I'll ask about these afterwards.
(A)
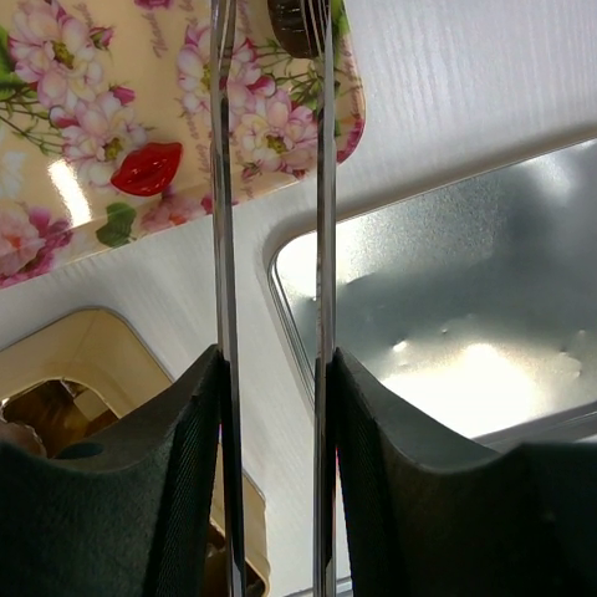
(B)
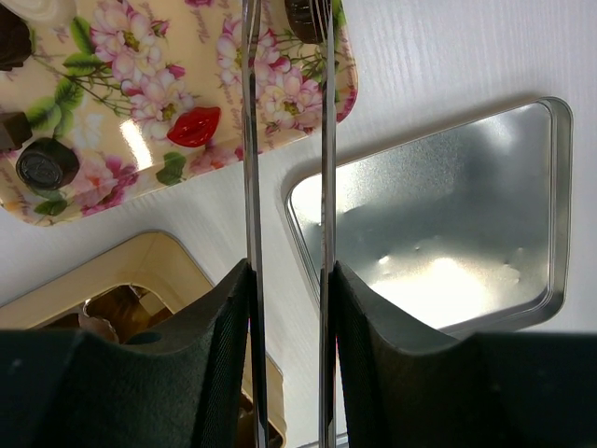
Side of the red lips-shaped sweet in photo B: left.
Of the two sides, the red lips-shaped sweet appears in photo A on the left.
